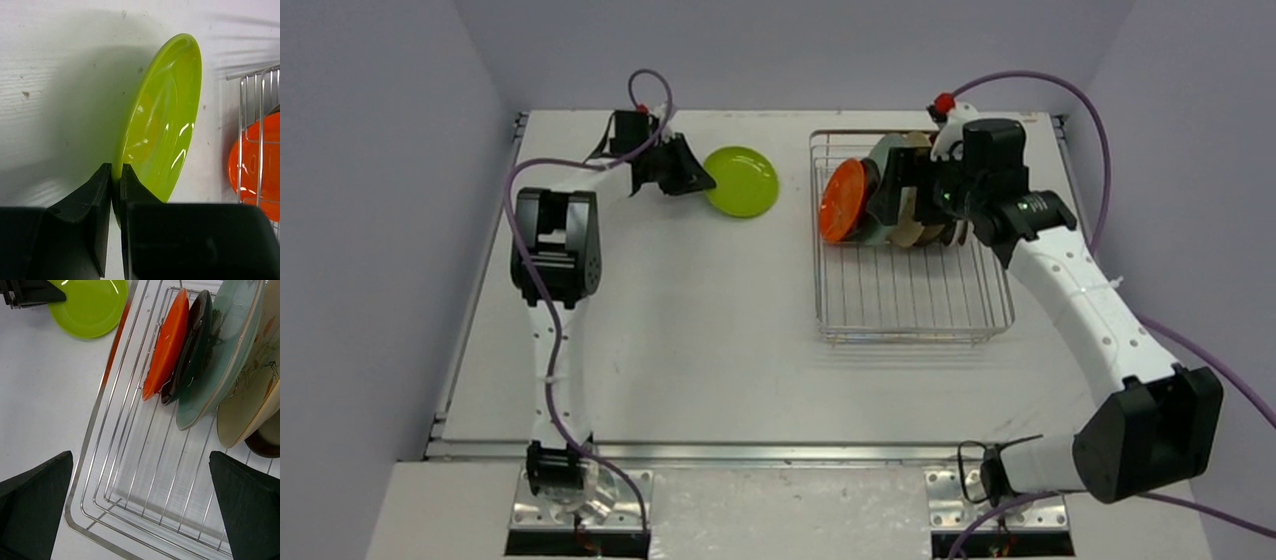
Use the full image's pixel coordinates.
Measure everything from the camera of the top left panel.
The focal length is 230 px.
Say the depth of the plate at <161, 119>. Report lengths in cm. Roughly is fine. 20 cm
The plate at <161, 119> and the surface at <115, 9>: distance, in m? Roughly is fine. 0.09 m
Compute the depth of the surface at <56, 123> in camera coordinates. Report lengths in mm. 146 mm
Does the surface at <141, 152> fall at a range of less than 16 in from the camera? Yes
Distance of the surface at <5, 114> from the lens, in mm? 124 mm
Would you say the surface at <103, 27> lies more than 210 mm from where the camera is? No
